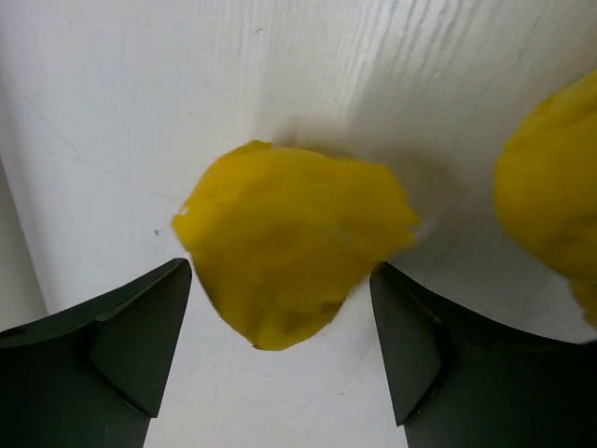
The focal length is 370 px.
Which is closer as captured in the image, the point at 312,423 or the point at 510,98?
the point at 510,98

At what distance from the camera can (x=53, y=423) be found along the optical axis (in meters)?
0.068

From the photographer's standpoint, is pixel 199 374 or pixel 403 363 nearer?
pixel 403 363

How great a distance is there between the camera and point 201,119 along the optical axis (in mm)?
160

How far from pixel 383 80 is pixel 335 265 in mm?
60

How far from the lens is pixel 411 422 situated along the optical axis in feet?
0.319

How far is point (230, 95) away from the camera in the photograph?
0.146 meters

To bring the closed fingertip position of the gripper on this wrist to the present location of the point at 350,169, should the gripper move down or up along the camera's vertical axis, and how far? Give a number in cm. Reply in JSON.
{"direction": "up", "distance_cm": 3.4}

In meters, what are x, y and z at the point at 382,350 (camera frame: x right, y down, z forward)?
(0.032, 0.043, 0.128)

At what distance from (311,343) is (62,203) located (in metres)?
0.205

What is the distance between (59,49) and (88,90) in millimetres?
24

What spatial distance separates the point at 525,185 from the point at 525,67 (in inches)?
1.80

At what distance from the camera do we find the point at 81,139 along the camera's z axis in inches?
8.36

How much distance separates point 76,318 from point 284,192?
61 mm

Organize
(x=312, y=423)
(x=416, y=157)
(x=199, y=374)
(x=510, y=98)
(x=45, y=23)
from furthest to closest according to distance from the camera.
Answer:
(x=199, y=374) > (x=312, y=423) > (x=45, y=23) > (x=416, y=157) > (x=510, y=98)

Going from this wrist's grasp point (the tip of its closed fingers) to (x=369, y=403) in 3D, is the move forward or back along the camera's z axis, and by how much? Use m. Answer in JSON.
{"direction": "forward", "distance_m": 0.044}

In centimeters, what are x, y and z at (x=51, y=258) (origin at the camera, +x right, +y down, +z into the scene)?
(-21.1, 2.7, 31.9)

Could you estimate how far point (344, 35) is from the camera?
11.5 centimetres

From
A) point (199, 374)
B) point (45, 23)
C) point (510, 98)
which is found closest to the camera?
point (510, 98)

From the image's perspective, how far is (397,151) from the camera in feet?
0.407

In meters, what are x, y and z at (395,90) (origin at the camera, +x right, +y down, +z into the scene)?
(0.033, -0.043, 0.115)

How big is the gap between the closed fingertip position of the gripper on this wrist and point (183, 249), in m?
0.085

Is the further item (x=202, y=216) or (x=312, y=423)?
(x=312, y=423)

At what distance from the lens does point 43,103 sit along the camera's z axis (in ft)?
0.702

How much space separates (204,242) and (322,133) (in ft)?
0.195

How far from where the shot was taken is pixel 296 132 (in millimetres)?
139

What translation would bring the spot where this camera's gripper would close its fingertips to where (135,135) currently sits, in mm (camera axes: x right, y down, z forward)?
(-75, -64, 37)
